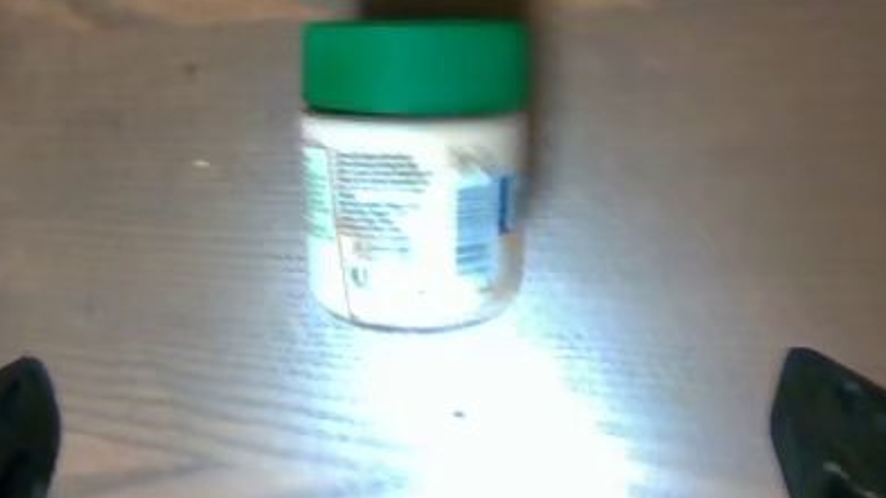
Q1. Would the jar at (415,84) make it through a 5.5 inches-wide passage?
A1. Yes.

